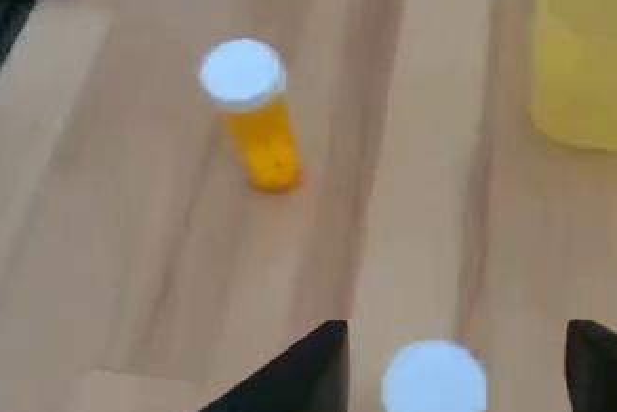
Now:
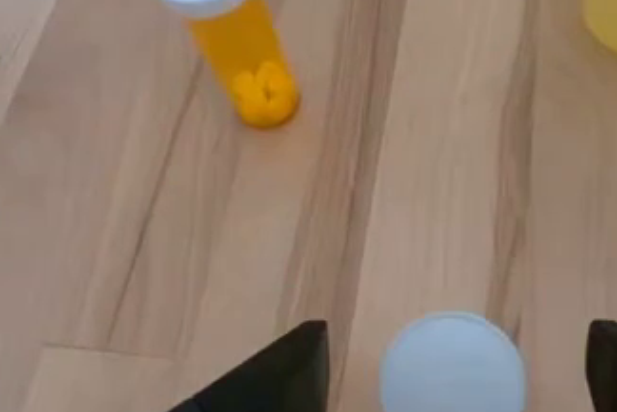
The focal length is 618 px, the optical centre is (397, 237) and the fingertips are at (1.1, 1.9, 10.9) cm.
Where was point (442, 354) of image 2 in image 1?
[426, 370]
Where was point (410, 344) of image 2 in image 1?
[400, 364]
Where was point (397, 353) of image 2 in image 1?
[390, 372]
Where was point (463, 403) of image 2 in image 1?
[444, 402]
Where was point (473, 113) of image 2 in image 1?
[442, 182]
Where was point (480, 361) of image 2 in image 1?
[454, 375]
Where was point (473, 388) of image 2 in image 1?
[451, 391]
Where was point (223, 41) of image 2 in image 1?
[251, 129]
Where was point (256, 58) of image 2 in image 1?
[269, 137]
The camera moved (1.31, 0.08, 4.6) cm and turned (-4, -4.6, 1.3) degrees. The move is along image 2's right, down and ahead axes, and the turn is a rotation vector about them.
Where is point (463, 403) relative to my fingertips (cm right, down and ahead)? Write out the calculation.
Match in image 1: (444, 402)
Lens distortion: small
Without the rotation = (444, 402) rotated by (4, 4.6, -1.3) degrees = (496, 356)
Parallax in y = 356 - 403 = -47 px
Pixels from centre = 356 - 237 = 119 px
Depth = (focal length * move down - pixels from centre * move ahead) / parallax = (618 * 0.08 - 119 * 4.6) / (-47) = (49.44 - 547.4) / (-47) = -497.96 / (-47) = 10.6 cm
Right of the camera = (x - centre x) * depth / focal length = (463 - 397) * 10.6 / 618 = 1.1 cm
Down from the camera = (y - centre y) * depth / focal length = (403 - 237) * 10.6 / 618 = 2.8 cm
From the fingertips = (right, down, depth) - fingertips = (1.1, 2.8, 10.6) - (1.1, 1.9, 10.9) = (0.0, 0.9, -0.3) cm
If I closed now, would that point be between the fingertips? yes
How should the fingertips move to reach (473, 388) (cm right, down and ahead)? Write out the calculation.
Match in image 1: (451, 391)
Lens distortion: small
Without the rotation = (451, 391) rotated by (4, 4.6, -1.3) degrees = (503, 345)
Parallax in y = 345 - 388 = -43 px
Pixels from centre = 345 - 237 = 108 px
Depth = (focal length * move down - pixels from centre * move ahead) / parallax = (618 * 0.08 - 108 * 4.6) / (-43) = (49.44 - 496.8) / (-43) = -447.36 / (-43) = 10.4 cm
Right of the camera = (x - centre x) * depth / focal length = (473 - 397) * 10.4 / 618 = 1.3 cm
Down from the camera = (y - centre y) * depth / focal length = (388 - 237) * 10.4 / 618 = 2.5 cm
From the fingertips = (right, down, depth) - fingertips = (1.3, 2.5, 10.4) - (1.1, 1.9, 10.9) = (0.2, 0.6, -0.5) cm
If I closed now, would that point be between the fingertips? yes
